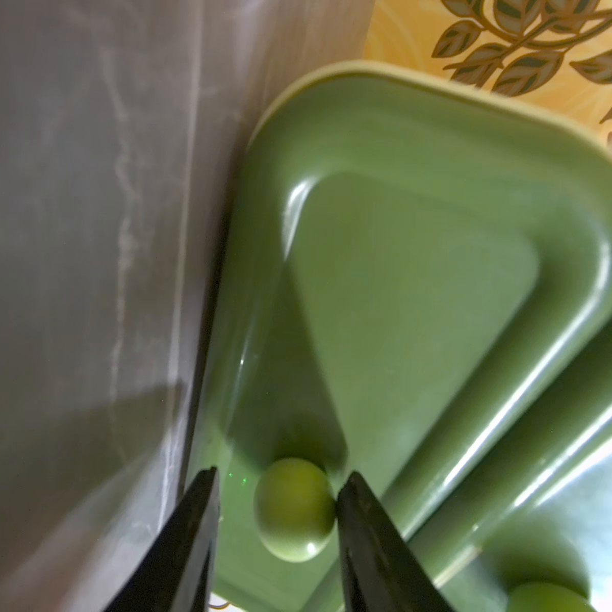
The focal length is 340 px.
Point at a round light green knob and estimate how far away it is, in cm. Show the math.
Position in the image: (295, 502)
Edges: (254, 510), (334, 510)
Span in the image = 334 - 254 = 80 px
Physical span ≈ 2.1 cm
Depth = focal length × physical span / span in the image = 340 × 2.1 / 80 = 8.9 cm
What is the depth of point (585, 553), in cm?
8.0
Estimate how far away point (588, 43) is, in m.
0.204
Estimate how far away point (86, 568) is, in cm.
7.6
